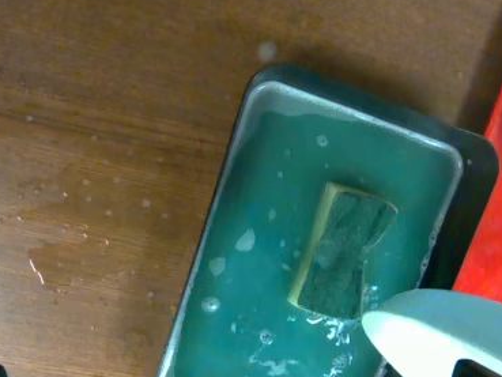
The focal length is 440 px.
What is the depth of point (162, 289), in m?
0.335
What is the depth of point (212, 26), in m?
0.309
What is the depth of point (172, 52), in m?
0.308
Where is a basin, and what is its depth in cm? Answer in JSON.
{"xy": [246, 257], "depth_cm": 33.1}
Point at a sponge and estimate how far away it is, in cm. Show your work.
Position in the image: (343, 251)
Opposite edges: (321, 313), (362, 192)
Size in pixels = √((362 - 321)² + (313 - 192)²) = 128 px
Actual size ≈ 9.5 cm
Depth = focal length × actual size / size in pixels = 440 × 9.5 / 128 = 32.7 cm
